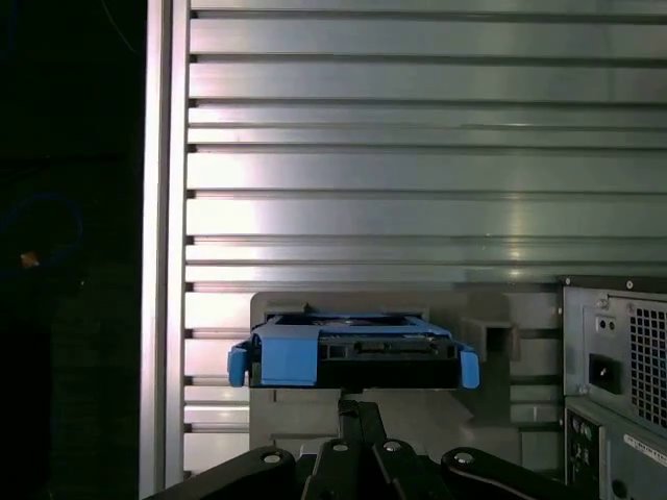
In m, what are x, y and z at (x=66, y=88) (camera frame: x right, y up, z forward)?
(-0.754, 0.471, 1.148)

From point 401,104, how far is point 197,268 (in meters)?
0.23

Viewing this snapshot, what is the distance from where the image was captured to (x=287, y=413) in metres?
0.34

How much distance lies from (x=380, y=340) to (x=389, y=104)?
232 millimetres

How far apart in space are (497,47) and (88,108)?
45.94 inches

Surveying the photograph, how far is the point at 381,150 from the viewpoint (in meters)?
0.36

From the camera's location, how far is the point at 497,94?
0.36m

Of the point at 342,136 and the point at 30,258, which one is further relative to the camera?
the point at 30,258

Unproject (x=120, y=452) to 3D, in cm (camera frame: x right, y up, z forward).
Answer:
(-57.6, -53.3, 109.9)

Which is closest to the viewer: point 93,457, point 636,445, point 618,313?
point 636,445

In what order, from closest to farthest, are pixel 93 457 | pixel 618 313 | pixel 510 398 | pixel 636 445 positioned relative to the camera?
pixel 636 445, pixel 618 313, pixel 510 398, pixel 93 457

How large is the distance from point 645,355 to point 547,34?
27.7cm

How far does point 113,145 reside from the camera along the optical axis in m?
1.14

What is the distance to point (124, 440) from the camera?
110.0 centimetres

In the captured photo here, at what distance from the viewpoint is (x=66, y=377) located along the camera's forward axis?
1.11 meters

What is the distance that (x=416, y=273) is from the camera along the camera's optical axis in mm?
353

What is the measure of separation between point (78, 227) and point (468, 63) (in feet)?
3.72

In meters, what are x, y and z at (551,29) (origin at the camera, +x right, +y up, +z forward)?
(0.193, 0.200, 0.361)

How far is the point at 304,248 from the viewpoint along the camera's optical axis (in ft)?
1.16

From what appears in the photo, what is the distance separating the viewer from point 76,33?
115.4cm

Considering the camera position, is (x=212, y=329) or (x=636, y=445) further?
(x=212, y=329)

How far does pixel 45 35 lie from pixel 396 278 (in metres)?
1.34

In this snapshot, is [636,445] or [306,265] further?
[306,265]
